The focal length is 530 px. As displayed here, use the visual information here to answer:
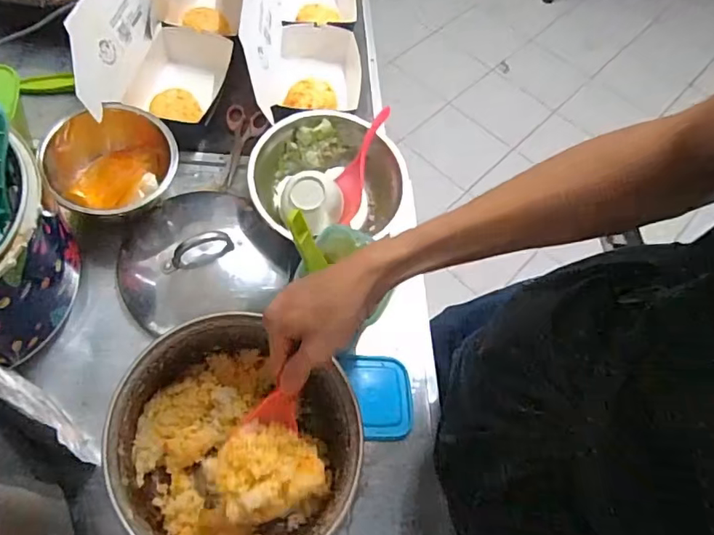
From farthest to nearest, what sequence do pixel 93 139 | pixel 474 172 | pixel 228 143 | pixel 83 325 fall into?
pixel 474 172
pixel 228 143
pixel 93 139
pixel 83 325

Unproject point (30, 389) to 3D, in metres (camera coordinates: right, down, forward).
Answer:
(-0.320, 0.120, 0.481)

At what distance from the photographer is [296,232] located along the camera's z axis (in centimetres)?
51.3

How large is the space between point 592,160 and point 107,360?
21.54 inches

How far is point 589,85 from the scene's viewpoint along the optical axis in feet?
7.75

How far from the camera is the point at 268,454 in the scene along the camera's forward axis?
1.460 ft

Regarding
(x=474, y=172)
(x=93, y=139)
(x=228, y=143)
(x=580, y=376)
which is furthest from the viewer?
(x=474, y=172)

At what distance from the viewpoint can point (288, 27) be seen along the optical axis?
83.7cm

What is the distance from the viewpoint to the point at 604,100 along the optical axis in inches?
91.38

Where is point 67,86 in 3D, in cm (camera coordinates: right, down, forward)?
(-44.8, -28.1, 74.6)

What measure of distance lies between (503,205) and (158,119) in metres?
0.50

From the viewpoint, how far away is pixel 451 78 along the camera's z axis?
7.263 feet

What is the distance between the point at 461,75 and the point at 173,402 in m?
2.02

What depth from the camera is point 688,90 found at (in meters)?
2.36

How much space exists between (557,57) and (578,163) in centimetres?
229.1

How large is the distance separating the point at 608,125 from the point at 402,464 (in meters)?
2.09

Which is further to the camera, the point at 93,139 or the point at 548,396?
the point at 93,139

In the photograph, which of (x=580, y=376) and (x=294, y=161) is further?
(x=294, y=161)

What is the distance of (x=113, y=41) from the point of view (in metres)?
0.67

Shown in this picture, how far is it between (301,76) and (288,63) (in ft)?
0.10

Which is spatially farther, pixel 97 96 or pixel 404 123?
pixel 404 123

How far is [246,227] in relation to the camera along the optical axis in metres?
0.73

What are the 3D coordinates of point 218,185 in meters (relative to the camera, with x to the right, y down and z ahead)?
(-0.202, -0.119, 0.736)
